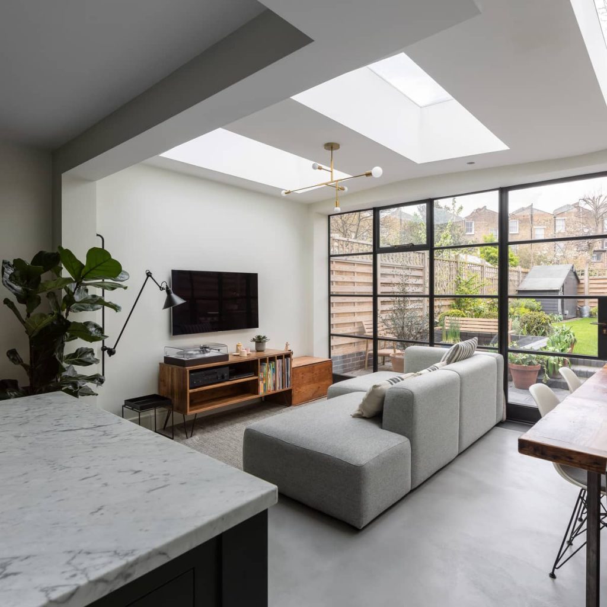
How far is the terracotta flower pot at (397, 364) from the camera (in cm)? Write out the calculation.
Opposite edges: (397, 352), (397, 372)
True size ≈ 24.1 cm
Size in pixels = 372 − 352 = 20 px
Focal length ≈ 420 px
Distance = focal length × true size / size in pixels = 420 × 24.1 / 20 = 506.1 cm
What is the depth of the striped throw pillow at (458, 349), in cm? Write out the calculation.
Opposite edges: (442, 358), (477, 345)
True size ≈ 33.3 cm
Size in pixels = √((477 − 442)² + (358 − 345)²) = 37 px
Distance = focal length × true size / size in pixels = 420 × 33.3 / 37 = 378.0 cm
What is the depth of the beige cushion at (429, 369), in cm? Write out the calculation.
Opposite edges: (416, 375), (445, 362)
True size ≈ 25.5 cm
Size in pixels = √((445 − 416)² + (375 − 362)²) = 32 px
Distance = focal length × true size / size in pixels = 420 × 25.5 / 32 = 334.7 cm
